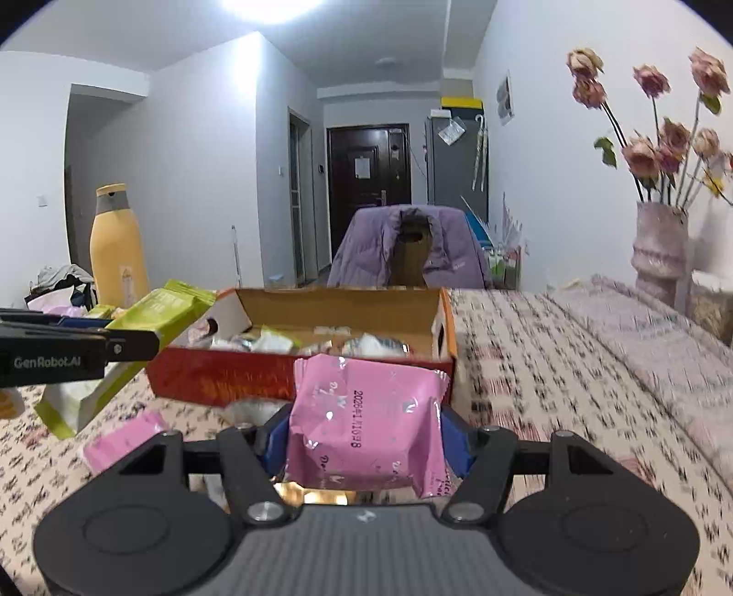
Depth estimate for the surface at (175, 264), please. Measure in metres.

about 2.88 m

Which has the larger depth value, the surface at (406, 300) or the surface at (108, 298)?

the surface at (108, 298)

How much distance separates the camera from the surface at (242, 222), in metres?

about 2.69 m

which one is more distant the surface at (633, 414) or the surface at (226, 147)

the surface at (226, 147)

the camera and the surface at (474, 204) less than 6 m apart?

yes

